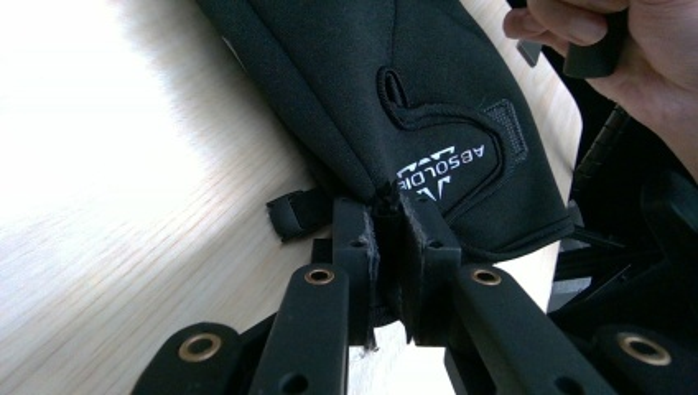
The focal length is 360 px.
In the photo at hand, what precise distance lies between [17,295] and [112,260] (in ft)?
0.06

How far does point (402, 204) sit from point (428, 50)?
0.07 m

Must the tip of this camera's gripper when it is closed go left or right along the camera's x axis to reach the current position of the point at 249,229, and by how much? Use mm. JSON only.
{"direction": "left", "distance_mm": 41}

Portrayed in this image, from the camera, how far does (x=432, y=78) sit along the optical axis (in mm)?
134

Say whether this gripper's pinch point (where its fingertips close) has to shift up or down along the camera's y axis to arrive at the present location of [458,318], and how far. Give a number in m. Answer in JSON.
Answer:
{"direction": "down", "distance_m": 0.017}

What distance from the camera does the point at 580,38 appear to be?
17.5 centimetres

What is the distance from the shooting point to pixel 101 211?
3.63 inches

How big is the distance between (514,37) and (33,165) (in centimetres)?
22.8

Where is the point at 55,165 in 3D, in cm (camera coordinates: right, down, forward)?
(-7.4, -0.8, 9.0)

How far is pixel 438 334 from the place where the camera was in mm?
80

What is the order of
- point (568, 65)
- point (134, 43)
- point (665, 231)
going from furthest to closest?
1. point (665, 231)
2. point (568, 65)
3. point (134, 43)

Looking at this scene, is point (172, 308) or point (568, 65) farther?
point (568, 65)

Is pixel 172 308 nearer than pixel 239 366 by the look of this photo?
No

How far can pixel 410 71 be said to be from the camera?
130 mm

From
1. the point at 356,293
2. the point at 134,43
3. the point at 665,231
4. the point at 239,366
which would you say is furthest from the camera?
the point at 665,231

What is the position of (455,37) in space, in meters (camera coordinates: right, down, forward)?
(0.041, -0.062, 0.138)

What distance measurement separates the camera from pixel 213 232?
10.7cm

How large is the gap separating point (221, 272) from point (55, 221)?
4.2cm

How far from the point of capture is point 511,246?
15.5cm

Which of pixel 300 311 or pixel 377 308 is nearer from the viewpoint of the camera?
pixel 300 311

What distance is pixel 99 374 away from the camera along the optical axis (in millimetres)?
83

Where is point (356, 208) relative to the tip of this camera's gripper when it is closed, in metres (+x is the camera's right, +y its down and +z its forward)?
(-0.008, -0.005, -0.018)

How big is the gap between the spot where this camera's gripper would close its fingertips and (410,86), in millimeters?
52

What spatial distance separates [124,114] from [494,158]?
13.1 cm

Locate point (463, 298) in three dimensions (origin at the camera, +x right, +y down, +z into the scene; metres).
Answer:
(0.022, 0.019, 0.068)

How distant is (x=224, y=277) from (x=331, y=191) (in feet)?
0.13

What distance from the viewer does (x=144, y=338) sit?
8.9cm
